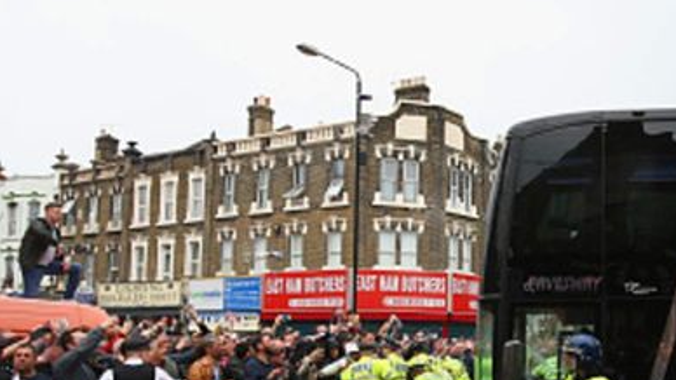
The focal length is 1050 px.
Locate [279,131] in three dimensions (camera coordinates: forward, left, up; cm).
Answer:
(4332, 236, 240)

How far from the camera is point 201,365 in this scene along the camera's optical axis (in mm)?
12035

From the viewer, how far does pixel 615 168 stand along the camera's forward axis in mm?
10408

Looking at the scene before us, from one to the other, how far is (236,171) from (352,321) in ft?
85.8

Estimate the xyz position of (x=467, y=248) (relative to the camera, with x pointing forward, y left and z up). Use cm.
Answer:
(4241, -530, -238)

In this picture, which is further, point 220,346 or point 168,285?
point 168,285

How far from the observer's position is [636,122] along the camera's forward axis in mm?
10498

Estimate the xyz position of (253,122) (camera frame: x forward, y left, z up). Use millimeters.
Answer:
(45154, 3567, 2869)

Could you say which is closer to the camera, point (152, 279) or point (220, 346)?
point (220, 346)

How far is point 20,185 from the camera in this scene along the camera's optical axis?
173 ft

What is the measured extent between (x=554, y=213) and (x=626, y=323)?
1.30 m

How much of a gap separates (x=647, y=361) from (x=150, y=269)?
3859cm

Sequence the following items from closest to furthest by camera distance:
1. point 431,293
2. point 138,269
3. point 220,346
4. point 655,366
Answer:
1. point 655,366
2. point 220,346
3. point 431,293
4. point 138,269

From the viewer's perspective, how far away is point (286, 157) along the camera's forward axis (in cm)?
4274

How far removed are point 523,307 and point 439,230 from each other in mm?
30637

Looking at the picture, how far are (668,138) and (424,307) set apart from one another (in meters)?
29.6

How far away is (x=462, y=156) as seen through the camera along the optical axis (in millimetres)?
42092

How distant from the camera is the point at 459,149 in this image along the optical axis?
4194 cm

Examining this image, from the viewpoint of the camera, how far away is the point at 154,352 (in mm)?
10682

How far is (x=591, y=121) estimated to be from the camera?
34.6 feet

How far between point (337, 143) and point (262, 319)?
24.8 feet

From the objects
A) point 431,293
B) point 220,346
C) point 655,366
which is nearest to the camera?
point 655,366
